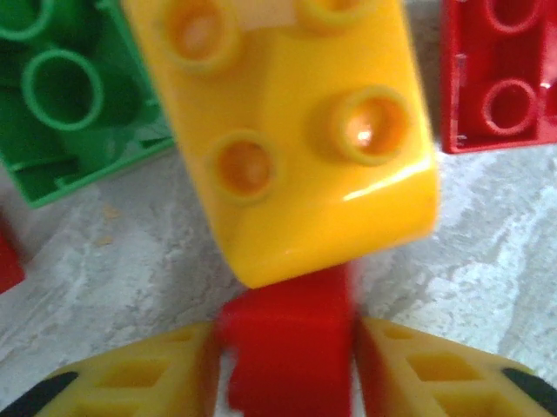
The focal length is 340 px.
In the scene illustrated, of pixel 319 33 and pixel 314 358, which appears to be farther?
pixel 314 358

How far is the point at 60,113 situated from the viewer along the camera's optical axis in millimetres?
61

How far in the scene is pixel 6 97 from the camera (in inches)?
2.42

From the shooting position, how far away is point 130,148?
0.08 m

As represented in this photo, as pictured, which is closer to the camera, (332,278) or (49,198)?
(49,198)

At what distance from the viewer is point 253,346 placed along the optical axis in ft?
0.24

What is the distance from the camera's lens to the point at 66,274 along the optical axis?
0.09 m

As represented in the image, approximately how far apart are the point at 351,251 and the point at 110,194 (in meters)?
0.06

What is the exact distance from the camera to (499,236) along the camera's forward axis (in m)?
0.09

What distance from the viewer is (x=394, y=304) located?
0.09 metres

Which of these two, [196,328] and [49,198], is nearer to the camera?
[49,198]

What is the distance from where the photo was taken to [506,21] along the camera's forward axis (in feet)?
0.19

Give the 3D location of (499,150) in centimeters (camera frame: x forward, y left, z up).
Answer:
(8.2, -5.2, 1.4)

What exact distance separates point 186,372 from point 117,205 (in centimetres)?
4.4

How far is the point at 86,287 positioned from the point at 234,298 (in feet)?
0.13

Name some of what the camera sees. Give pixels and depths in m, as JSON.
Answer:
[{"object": "green lego", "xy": [70, 95], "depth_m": 0.065}, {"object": "red lego", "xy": [287, 365], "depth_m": 0.074}, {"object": "big yellow lego", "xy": [296, 130], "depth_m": 0.044}]

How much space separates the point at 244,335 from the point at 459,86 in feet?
0.22

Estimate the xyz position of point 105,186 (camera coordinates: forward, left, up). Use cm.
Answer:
(8.3, 4.3, 0.6)
